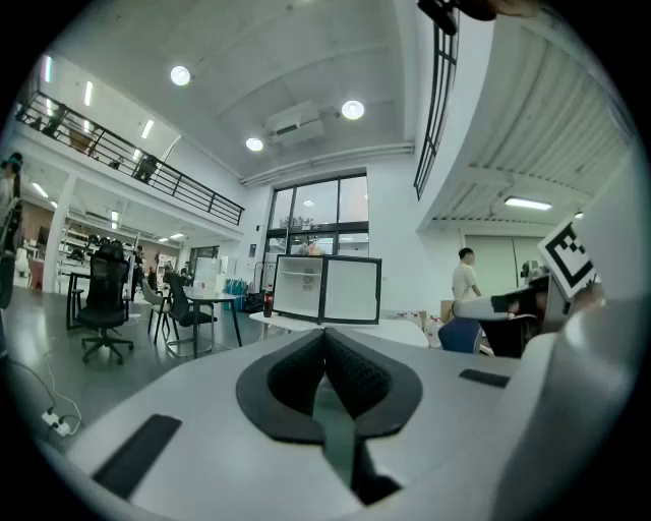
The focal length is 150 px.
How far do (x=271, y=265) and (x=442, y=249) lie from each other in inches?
195.55

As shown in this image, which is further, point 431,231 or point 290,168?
point 290,168

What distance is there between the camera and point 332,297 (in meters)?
1.019

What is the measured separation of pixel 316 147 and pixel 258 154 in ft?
6.798

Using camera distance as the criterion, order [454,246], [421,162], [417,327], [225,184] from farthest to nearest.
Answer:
[225,184] → [454,246] → [421,162] → [417,327]

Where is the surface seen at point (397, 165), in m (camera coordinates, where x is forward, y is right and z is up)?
(3.919, 2.175, 2.677)

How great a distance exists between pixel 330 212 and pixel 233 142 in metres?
4.063

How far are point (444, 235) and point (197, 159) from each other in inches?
294.23

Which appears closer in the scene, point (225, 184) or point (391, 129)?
point (391, 129)

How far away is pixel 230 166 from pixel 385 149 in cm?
524.9

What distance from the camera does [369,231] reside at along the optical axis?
12.688 ft

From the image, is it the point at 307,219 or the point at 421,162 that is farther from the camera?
the point at 307,219

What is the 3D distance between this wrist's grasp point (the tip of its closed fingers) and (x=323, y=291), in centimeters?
93.2

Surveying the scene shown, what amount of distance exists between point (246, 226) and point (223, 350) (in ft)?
14.793

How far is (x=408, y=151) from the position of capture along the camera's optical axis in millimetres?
3657

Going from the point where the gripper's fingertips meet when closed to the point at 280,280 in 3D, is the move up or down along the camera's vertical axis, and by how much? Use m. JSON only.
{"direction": "down", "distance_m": 0.153}

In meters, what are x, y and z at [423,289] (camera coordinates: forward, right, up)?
(3.168, 2.324, -0.792)

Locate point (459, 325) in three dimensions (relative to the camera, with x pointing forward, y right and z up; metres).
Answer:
(0.907, 1.057, -0.544)

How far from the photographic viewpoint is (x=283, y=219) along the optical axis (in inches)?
205.36

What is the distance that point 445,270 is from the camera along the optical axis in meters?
3.079

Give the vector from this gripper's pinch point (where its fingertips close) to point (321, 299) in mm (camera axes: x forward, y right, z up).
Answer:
(904, -20, -245)

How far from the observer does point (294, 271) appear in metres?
1.363

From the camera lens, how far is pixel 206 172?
397.9 cm

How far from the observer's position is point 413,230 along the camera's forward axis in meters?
3.497

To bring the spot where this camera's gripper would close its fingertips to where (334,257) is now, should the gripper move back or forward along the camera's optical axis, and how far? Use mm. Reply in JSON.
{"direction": "forward", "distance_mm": 968}

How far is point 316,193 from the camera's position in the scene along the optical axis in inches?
197.31

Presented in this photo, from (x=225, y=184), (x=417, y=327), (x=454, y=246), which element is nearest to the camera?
(x=417, y=327)
